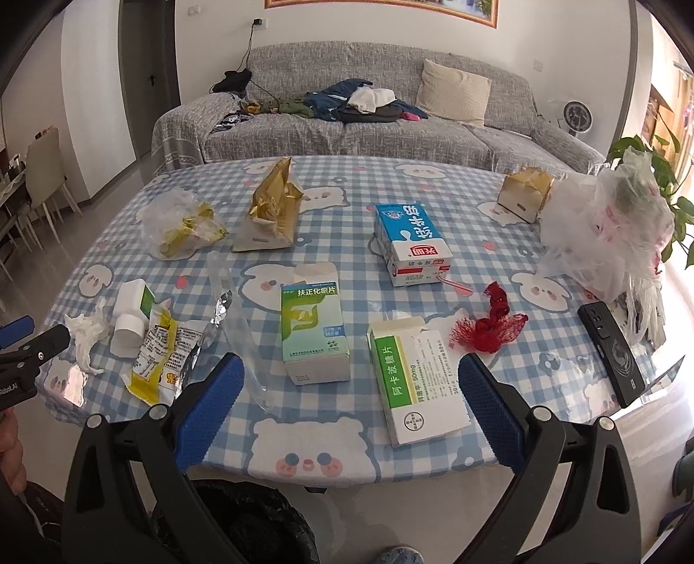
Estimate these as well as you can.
Question: how much deeper in the frame is point (357, 314) than point (330, 436)
Answer: about 85 millimeters

Question: how much deeper in the frame is point (456, 100) than point (315, 423)
Answer: about 992 millimeters

Question: how much deeper in the frame is point (522, 100) than point (367, 273)
Answer: about 922 millimeters

Question: In this picture, how far from the camera is point (242, 78)?
Answer: about 1164 millimeters

Question: In three-dimensional space, how far apart are point (522, 100) and point (357, 314)?
Answer: about 1961 millimeters

